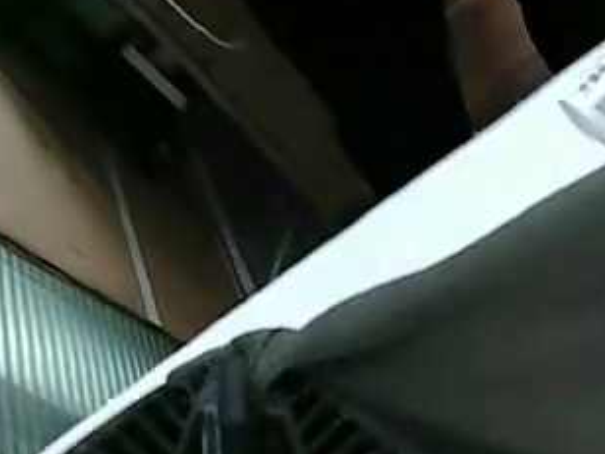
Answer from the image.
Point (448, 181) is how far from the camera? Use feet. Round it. 2
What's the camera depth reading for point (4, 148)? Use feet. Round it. 6
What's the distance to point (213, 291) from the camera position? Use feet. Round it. 6
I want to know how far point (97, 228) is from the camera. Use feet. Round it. 6
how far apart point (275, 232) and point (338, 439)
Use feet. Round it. 6
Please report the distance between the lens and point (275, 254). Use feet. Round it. 7
